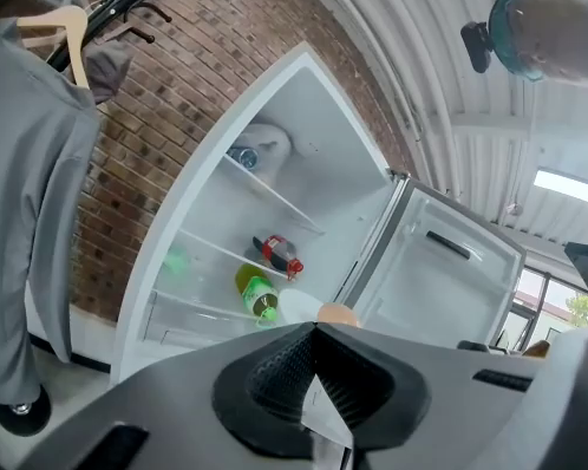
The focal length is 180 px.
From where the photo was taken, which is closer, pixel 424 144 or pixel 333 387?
pixel 333 387

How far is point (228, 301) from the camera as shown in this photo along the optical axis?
2.294ft

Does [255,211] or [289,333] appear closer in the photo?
[289,333]

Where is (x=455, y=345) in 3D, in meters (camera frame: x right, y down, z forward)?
(0.401, 0.287, 0.300)

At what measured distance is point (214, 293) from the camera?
2.221ft

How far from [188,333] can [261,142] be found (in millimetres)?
572

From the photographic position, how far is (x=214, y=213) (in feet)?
2.168

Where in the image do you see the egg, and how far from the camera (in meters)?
[339, 315], 0.182 meters

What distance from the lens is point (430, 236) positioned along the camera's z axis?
345mm

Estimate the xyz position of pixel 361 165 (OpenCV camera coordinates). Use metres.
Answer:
(0.200, -0.209, 0.488)

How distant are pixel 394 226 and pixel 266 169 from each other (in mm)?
448

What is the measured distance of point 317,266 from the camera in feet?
1.848

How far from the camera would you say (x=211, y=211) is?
65.4 cm

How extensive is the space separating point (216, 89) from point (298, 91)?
1.708 ft

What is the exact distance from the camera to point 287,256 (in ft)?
1.789

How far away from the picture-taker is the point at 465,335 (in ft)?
0.972

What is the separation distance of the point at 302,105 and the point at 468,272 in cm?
60.6

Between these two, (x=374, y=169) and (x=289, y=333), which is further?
(x=374, y=169)

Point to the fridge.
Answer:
(235, 252)
